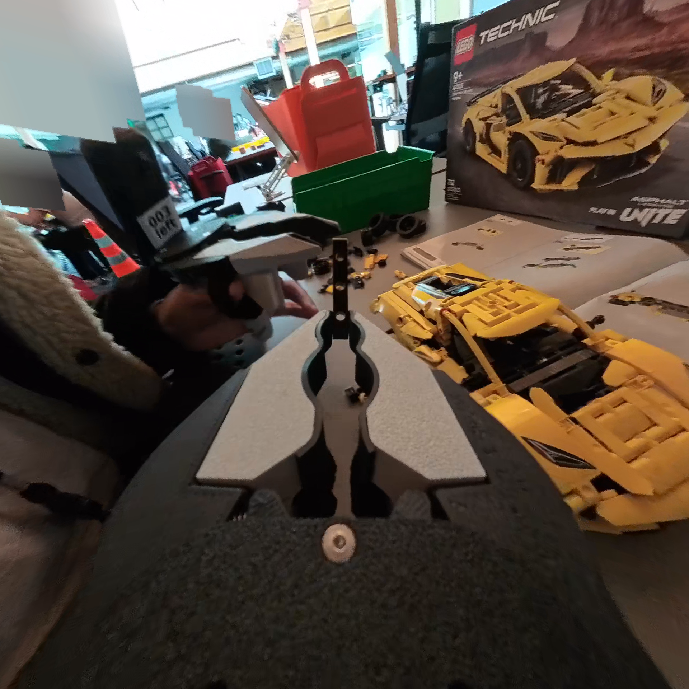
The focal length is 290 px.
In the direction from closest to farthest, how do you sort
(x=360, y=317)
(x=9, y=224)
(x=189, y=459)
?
(x=189, y=459) < (x=360, y=317) < (x=9, y=224)

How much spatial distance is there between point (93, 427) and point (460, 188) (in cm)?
67.0

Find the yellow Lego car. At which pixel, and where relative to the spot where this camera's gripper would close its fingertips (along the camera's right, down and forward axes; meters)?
[503,335], offset (0.109, 0.009, 0.044)

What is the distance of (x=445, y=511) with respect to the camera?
0.191ft

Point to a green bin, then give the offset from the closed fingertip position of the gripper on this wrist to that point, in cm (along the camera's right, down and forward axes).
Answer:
[357,186], offset (2.7, -29.0, 40.7)

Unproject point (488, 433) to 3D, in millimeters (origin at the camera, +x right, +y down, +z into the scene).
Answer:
(37, 23, 74)

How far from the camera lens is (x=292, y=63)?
4.915 meters

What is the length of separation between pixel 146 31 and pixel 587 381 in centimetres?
664.9

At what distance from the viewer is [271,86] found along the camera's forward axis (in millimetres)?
4936

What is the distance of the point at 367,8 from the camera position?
446.3 centimetres

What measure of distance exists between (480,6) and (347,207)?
6.170m

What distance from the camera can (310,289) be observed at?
46.5 cm

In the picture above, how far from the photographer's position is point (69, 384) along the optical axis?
0.240 meters

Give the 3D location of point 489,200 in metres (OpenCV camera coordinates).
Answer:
(0.264, -0.263, 0.526)

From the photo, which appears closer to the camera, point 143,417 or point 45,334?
point 45,334

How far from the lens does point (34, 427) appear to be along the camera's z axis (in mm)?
221

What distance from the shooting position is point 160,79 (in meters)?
4.432

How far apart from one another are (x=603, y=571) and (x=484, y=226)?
0.467 m

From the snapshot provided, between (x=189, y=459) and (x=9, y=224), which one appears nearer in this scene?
(x=189, y=459)
